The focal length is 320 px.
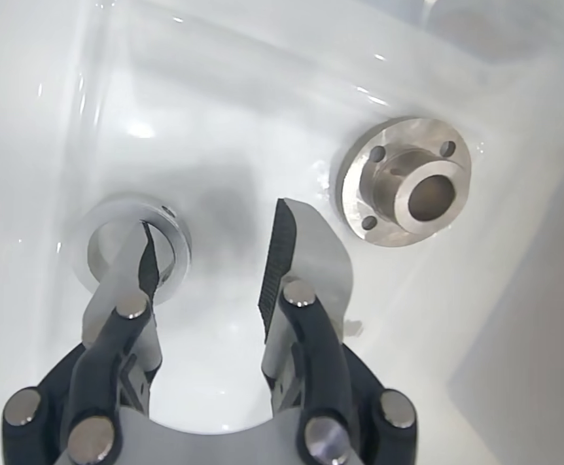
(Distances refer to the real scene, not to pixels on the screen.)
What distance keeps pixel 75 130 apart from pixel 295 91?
9.5cm

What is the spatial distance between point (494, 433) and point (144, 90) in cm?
34.8

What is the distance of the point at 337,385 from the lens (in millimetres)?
71

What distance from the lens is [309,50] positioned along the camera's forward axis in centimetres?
12.5

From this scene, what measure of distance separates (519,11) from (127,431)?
203 millimetres

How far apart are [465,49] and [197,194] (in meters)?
0.13

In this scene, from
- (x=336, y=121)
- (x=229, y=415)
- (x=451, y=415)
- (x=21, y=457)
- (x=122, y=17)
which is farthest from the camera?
(x=451, y=415)

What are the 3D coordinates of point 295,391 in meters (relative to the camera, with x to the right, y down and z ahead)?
(0.002, 0.036, 0.074)

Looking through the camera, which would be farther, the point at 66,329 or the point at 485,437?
the point at 485,437

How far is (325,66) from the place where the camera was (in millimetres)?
129

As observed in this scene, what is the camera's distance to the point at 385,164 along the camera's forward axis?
5.91 inches

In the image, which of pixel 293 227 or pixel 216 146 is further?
pixel 216 146

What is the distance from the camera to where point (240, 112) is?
0.13 metres

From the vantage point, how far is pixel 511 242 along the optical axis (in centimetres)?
19.1

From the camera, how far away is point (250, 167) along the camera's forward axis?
0.462 feet

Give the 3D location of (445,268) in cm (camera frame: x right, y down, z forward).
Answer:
(8.8, 2.1, 18.9)

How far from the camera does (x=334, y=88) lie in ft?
0.44
